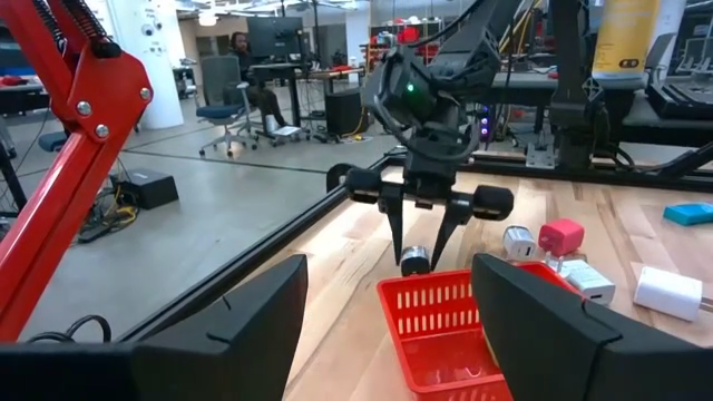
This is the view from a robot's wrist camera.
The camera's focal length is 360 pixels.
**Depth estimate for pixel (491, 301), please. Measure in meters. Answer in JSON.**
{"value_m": 0.09}

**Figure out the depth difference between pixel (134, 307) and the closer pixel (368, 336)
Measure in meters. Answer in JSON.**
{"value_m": 1.33}

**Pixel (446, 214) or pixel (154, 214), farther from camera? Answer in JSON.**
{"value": "pixel (154, 214)"}

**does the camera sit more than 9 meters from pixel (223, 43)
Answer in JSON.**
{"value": false}

